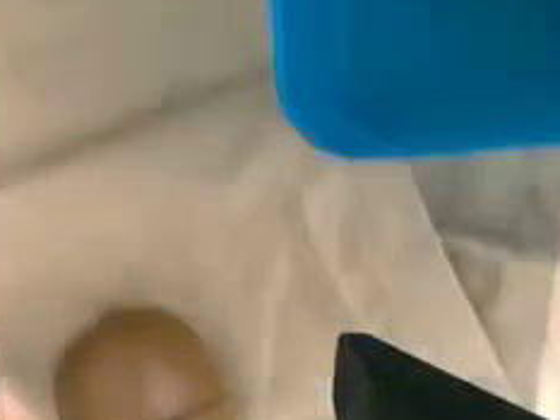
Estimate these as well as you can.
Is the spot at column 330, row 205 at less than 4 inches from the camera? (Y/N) N
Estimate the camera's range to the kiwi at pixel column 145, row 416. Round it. 9 inches
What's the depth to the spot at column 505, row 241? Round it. 9 inches
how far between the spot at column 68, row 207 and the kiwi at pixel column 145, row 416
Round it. 3 inches
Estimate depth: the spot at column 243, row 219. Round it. 9 inches
